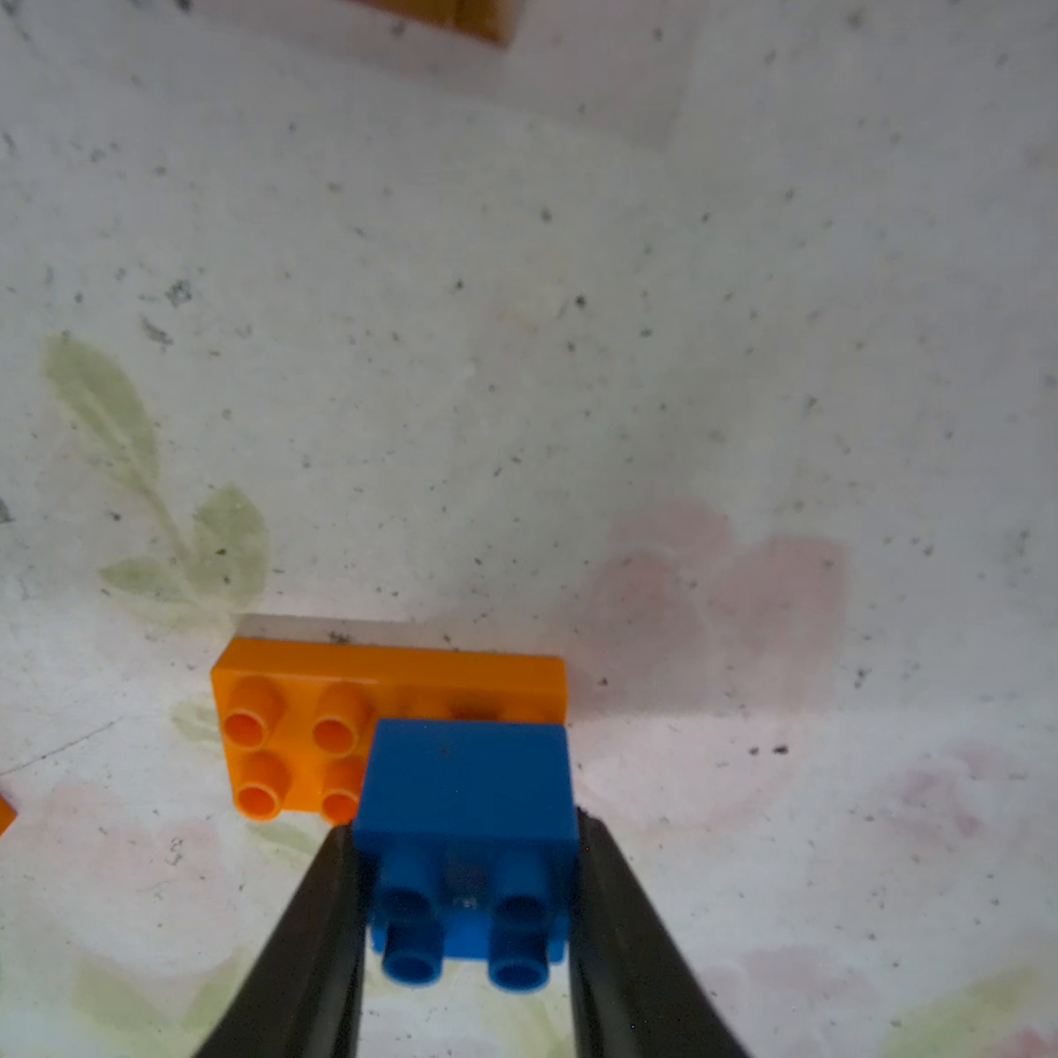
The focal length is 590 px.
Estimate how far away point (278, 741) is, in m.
0.111
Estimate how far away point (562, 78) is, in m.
0.076
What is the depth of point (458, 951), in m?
0.090
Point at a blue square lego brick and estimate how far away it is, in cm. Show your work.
Pixel: (469, 821)
Opposite edges: (359, 849), (576, 860)
Size in pixels = √((576 - 359)² + (860 - 849)²) = 217 px
Actual size ≈ 3.1 cm
Distance = focal length × actual size / size in pixels = 590 × 3.1 / 217 = 8.4 cm
